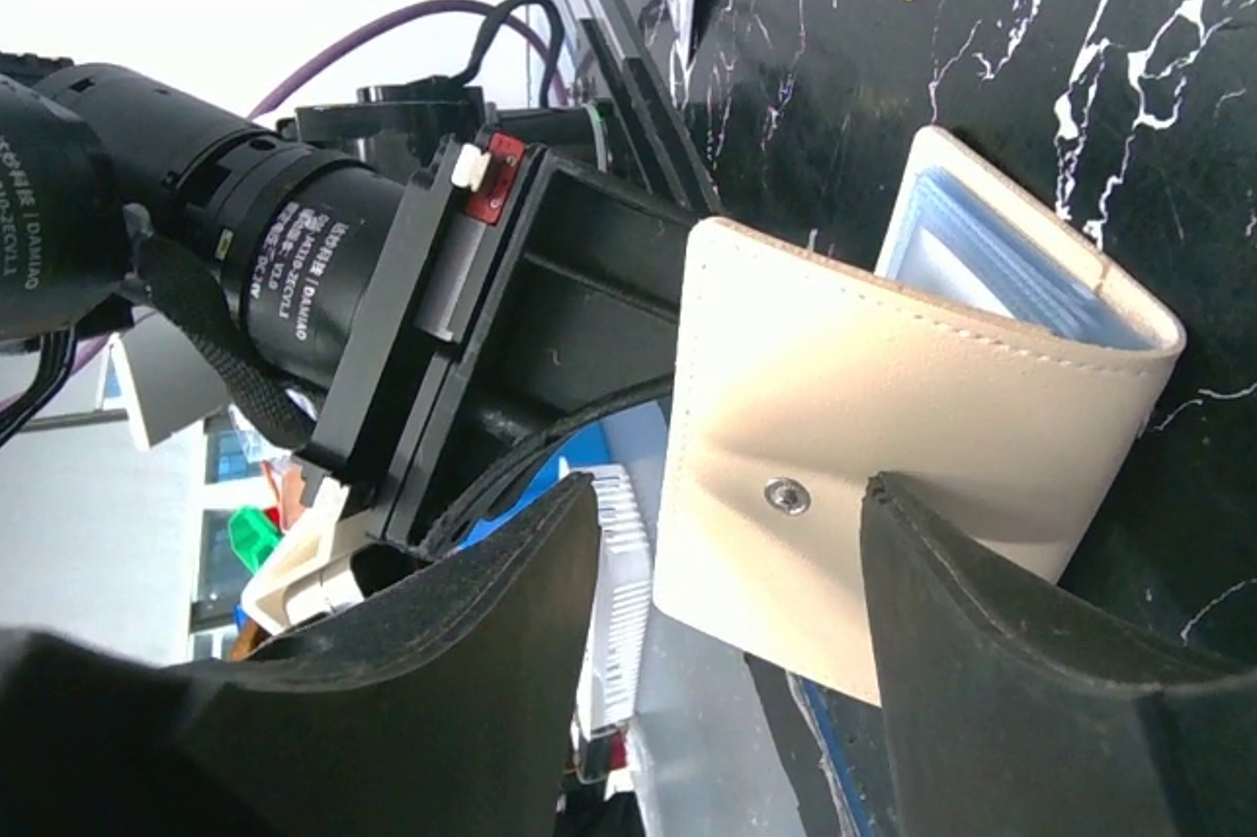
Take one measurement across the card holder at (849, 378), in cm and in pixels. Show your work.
True size ≈ 7.8 cm
Edge pixels: (683, 306), (1086, 527)
Size in the image = √((1086 − 683)² + (527 − 306)²) = 460 px
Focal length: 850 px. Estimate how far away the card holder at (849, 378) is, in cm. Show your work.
Distance from the camera = focal length × true size / size in the image = 850 × 7.8 / 460 = 14.4 cm
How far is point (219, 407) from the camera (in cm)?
101.0
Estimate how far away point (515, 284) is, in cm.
19.6
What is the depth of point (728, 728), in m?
0.413
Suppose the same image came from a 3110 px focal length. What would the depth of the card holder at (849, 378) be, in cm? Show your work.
Distance from the camera = focal length × true size / size in the image = 3110 × 7.8 / 460 = 52.7 cm
